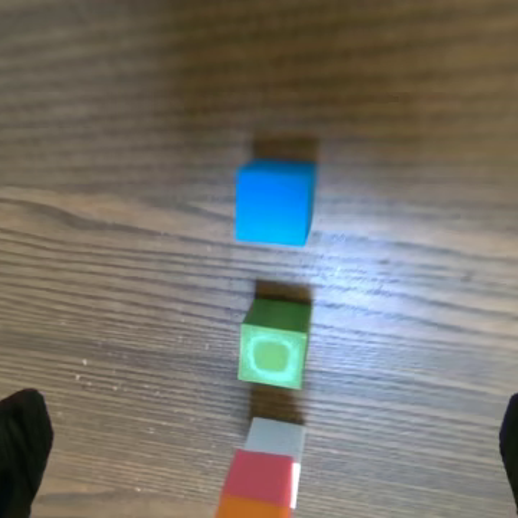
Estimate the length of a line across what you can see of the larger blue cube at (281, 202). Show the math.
Real span ≈ 2.7 cm
Edge pixels: (238, 198), (313, 205)
Span in pixels = √((313 - 238)² + (205 - 198)²) = 75 px
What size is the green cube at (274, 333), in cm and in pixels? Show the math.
Real span ≈ 3.5 cm
Edge pixels: (269, 382), (278, 301)
Span in pixels = √((278 - 269)² + (382 - 301)²) = 81 px
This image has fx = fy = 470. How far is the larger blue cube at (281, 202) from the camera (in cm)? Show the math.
Distance from the camera = focal length × real span / span in pixels = 470 × 2.7 / 75 = 16.9 cm
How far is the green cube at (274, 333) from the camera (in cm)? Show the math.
Distance from the camera = focal length × real span / span in pixels = 470 × 3.5 / 81 = 20.3 cm
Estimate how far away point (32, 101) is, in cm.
20.0
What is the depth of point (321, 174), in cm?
19.0
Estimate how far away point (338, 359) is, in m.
0.21
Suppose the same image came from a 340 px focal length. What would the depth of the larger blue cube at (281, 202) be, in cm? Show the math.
Distance from the camera = focal length × real span / span in pixels = 340 × 2.7 / 75 = 12.2 cm
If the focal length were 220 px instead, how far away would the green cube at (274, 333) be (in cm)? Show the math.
Distance from the camera = focal length × real span / span in pixels = 220 × 3.5 / 81 = 9.5 cm
